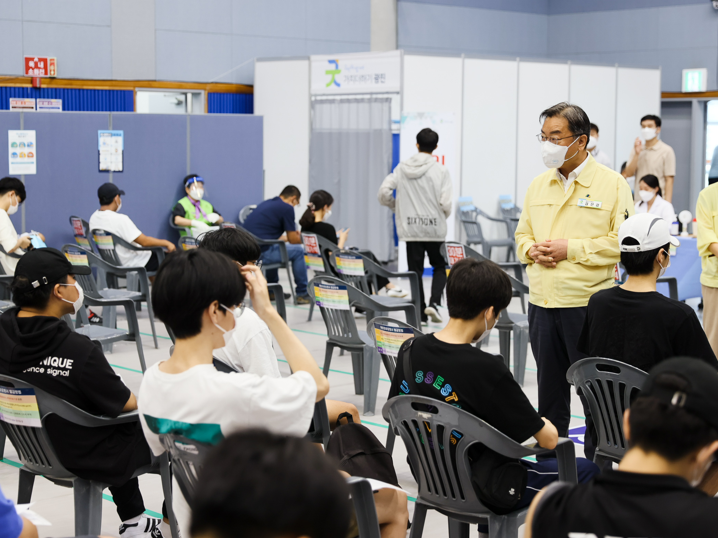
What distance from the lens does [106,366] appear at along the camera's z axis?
2874mm

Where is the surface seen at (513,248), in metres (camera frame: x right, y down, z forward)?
(1.95, -0.26, 11.07)

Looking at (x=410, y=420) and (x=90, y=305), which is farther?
(x=90, y=305)

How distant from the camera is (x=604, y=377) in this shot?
2.93m

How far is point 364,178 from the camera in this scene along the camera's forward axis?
10.8 meters

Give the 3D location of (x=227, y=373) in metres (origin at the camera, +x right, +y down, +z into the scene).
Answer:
(-0.37, 0.29, 2.43)

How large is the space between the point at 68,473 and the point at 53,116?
21.5 feet

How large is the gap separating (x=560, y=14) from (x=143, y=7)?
7304 mm

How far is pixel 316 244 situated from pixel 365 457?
16.0 feet

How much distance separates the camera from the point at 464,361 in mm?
2475

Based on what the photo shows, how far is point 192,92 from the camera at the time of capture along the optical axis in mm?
12521

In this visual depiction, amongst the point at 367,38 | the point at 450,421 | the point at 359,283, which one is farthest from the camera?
the point at 367,38

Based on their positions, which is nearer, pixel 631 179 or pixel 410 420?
pixel 410 420

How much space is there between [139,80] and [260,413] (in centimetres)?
1070

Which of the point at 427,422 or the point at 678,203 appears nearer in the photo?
the point at 427,422

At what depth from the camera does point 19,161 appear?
27.8ft

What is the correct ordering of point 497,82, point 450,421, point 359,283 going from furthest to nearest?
point 497,82
point 359,283
point 450,421

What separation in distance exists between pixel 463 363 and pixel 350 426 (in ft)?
1.50

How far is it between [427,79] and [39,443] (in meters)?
8.27

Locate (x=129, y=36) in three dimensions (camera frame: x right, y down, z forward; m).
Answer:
(-3.10, -3.14, 11.87)

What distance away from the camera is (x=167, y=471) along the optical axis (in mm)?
2924

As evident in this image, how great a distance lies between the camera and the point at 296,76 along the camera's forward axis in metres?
11.4

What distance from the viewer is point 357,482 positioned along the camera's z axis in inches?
87.2
